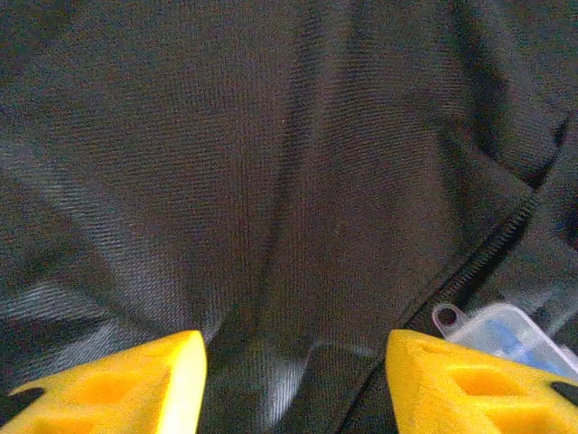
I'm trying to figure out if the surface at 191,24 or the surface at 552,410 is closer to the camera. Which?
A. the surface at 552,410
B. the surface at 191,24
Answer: A. the surface at 552,410
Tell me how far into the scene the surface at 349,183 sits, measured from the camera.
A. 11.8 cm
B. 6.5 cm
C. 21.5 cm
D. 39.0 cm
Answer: A. 11.8 cm
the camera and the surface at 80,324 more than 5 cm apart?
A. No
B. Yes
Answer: B. Yes
